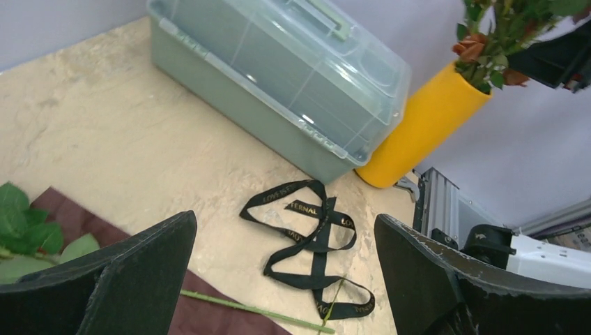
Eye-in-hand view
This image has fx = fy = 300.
(1) Distance of the black ribbon @ (306, 237) from the lens?
A. 6 in
B. 11 in
C. 20 in
Solution: C
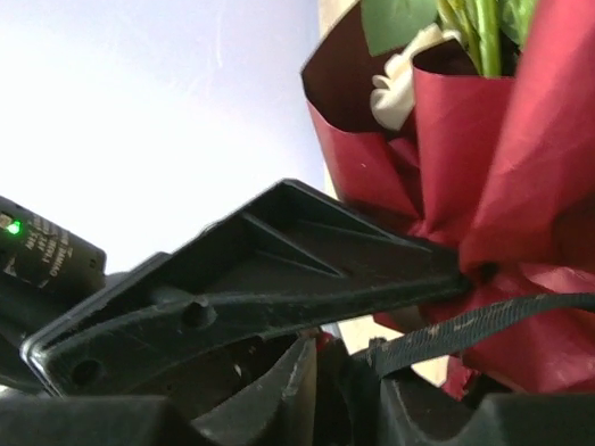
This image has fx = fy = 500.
(2) Distance of point (83, 175) from the lens?
A. 25 in
B. 39 in
Solution: A
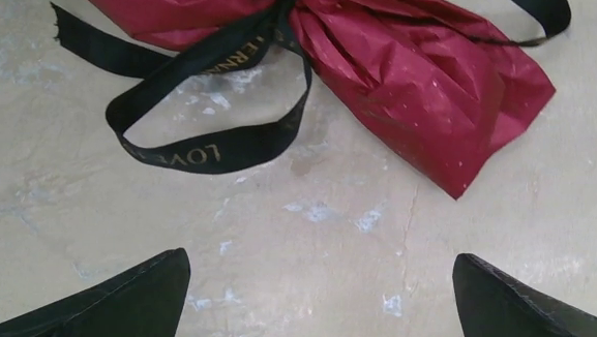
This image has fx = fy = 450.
(3) Distance of the bouquet @ (384, 50) from the lens?
A. 15 in
B. 23 in
C. 10 in
Solution: C
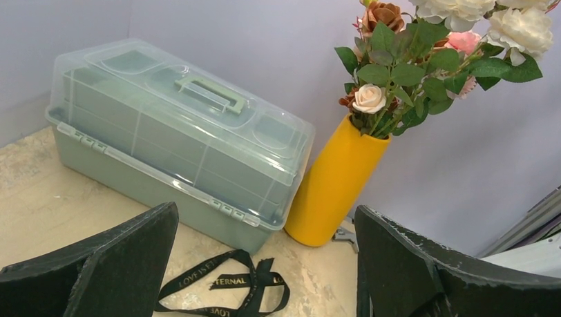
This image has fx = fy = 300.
(4) Distance of point (262, 284) from the lens?
A. 4 in
B. 2 in
C. 9 in
D. 20 in
Solution: D
